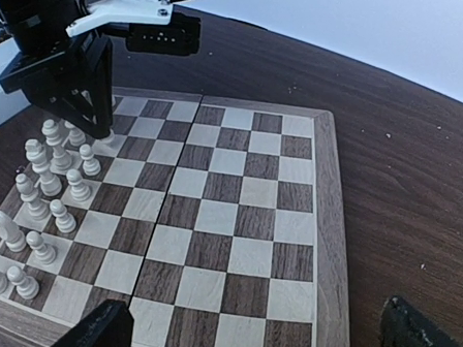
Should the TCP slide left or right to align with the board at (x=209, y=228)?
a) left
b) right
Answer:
a) left
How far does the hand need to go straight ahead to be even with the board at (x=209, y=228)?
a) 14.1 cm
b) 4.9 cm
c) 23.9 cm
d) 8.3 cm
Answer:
a) 14.1 cm
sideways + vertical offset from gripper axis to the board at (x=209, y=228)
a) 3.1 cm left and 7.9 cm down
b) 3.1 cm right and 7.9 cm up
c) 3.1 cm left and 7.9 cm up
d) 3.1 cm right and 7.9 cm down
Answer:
a) 3.1 cm left and 7.9 cm down
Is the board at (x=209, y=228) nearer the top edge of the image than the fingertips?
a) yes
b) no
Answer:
a) yes
